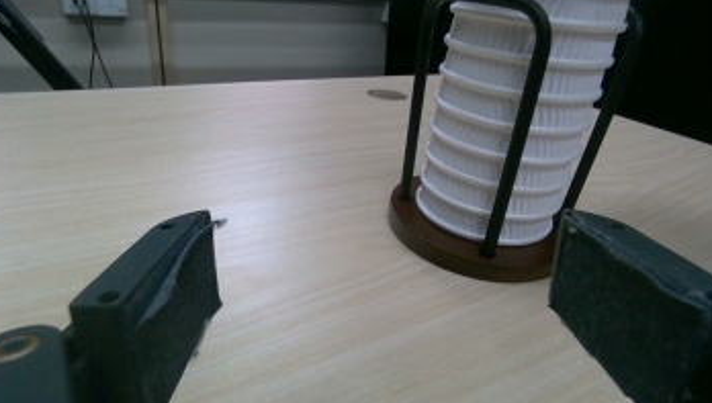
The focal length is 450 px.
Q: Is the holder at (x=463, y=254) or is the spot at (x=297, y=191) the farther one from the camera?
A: spot at (x=297, y=191)
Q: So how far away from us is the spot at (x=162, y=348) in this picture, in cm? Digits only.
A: 7.2
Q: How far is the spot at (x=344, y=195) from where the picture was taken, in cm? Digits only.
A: 28.9
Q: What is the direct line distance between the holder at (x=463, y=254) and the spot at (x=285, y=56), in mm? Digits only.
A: 1661
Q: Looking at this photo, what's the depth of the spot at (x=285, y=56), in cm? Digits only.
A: 173.7
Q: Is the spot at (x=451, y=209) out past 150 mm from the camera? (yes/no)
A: Yes.
